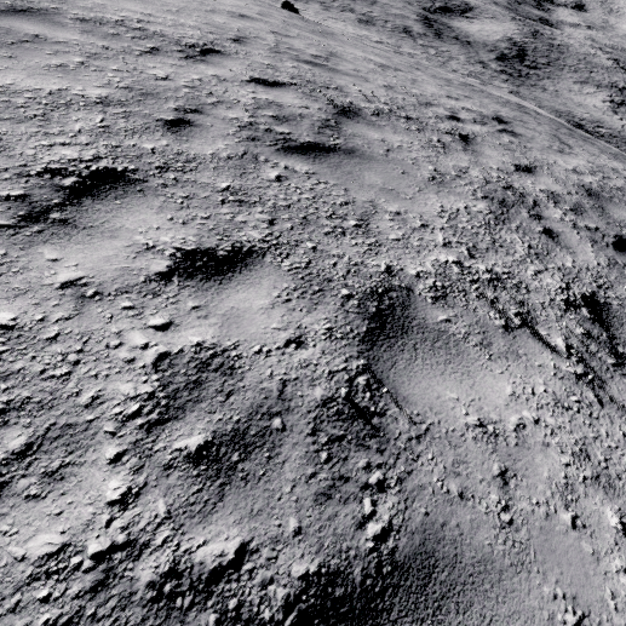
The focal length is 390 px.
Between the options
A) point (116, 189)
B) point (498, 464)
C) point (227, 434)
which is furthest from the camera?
point (116, 189)

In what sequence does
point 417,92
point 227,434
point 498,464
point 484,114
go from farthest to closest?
point 484,114 → point 417,92 → point 498,464 → point 227,434

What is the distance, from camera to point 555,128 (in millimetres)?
12285

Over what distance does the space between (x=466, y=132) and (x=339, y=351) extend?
6198 mm

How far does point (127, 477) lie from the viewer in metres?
1.39

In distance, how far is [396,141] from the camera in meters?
5.30

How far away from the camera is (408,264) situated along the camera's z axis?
10.1 feet

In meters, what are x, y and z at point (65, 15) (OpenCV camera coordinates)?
(-3.20, -3.83, 5.04)

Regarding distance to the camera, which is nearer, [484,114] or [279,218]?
[279,218]

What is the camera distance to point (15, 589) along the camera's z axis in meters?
1.09

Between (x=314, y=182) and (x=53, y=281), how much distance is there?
7.91 ft

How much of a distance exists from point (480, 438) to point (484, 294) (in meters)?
1.42

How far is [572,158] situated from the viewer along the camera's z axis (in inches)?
330

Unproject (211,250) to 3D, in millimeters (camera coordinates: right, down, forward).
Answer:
(-657, -400, 2484)

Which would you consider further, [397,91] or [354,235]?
[397,91]

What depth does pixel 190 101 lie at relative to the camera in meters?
4.13

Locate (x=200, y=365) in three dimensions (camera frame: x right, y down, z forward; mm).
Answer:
(-543, 253, 1834)

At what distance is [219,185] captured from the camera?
3.08 metres

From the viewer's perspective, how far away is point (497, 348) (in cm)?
264

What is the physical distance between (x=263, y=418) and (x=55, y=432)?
2.68 ft

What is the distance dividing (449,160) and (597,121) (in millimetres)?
65769

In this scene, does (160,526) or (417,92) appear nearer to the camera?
(160,526)

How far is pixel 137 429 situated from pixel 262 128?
359 centimetres
